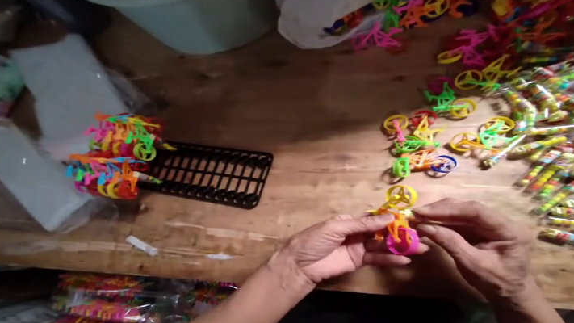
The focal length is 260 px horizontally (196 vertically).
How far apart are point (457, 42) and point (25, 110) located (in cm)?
71.4

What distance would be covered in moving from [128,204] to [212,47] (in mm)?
352

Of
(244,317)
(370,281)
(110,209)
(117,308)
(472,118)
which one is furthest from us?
(117,308)

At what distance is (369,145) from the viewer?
352mm

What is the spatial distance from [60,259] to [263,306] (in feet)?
1.188

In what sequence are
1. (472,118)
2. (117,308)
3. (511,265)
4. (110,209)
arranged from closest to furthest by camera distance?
(511,265) < (472,118) < (110,209) < (117,308)

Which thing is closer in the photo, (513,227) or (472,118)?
(513,227)

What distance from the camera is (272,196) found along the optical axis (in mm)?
349

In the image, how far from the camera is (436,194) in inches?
12.17

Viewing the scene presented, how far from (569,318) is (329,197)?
36.1 cm

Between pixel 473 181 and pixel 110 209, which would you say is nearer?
pixel 473 181

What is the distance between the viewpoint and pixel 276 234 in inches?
12.89

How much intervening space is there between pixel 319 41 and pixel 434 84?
17.8 cm

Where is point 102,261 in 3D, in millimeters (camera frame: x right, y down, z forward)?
(-270, 194, 362)

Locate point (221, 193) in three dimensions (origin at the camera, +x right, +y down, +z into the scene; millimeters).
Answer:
(-92, 61, 364)

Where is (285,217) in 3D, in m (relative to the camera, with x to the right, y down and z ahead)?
(-0.002, 0.100, 0.334)

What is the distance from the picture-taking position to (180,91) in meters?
0.458

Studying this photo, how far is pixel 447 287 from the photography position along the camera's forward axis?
0.264 meters

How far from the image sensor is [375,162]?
34.1cm

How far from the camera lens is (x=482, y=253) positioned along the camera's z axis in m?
0.193

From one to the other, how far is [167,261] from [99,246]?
0.120 metres

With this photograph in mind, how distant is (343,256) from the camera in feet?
0.788

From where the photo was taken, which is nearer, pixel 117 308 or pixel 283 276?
pixel 283 276
